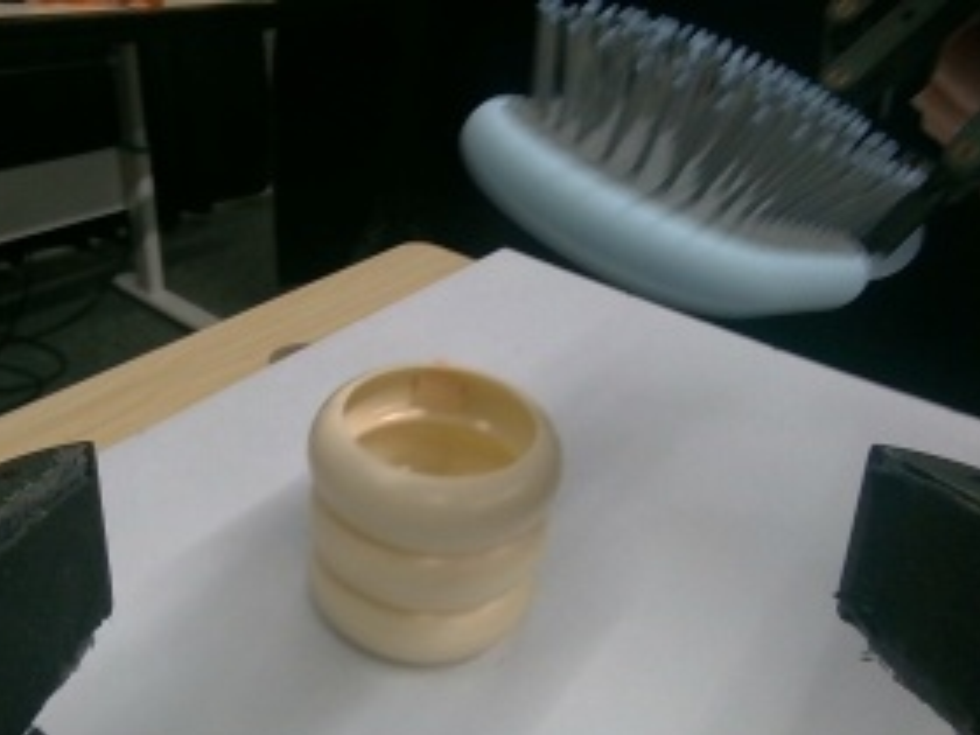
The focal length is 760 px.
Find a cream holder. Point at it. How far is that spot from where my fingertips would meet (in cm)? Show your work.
Where the fingertips would meet: at (470, 470), depth ≈ 11.4 cm
Cream holder: at (435, 446), depth ≈ 34.8 cm
Ahead = object depth − fingertip depth = 34.8 − 11.4 = 23.4 cm
Right of the fingertips ≈ 0.4 cm
Down from the fingertips ≈ 0.4 cm
Straight-line distance = √(ahead² + right² + down²) = √(23.4² + 0.4² + 0.4²) = 23.4 cm
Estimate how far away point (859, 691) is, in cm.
33.5
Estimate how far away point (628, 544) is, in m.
0.398
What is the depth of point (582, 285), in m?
0.646
